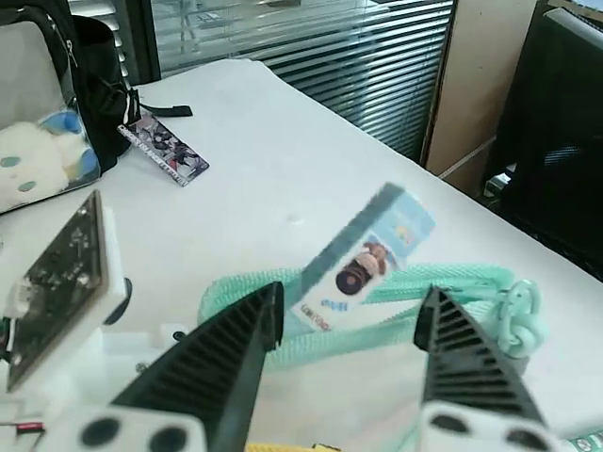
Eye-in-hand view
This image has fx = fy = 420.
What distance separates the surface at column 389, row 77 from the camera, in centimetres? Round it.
109 centimetres
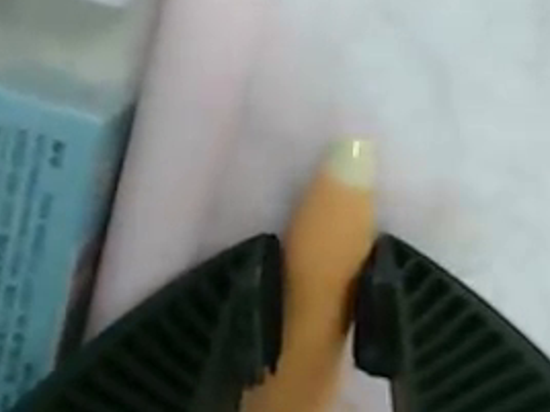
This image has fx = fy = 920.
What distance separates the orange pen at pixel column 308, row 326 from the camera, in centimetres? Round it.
13 centimetres
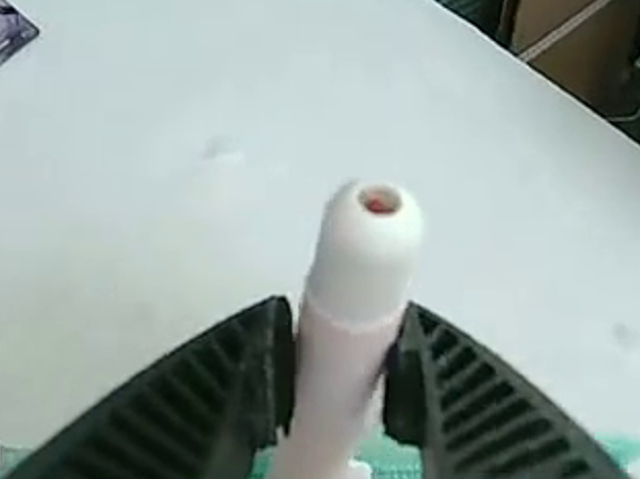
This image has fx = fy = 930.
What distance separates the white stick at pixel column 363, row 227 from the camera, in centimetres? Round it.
12 centimetres
